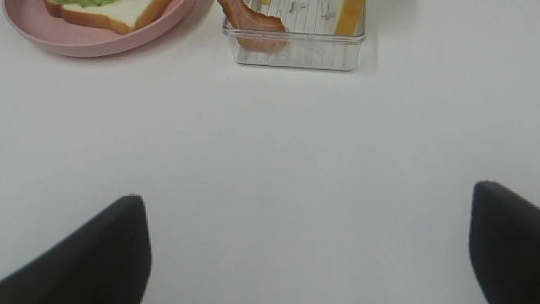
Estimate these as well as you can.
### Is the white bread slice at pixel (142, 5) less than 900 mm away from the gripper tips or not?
Yes

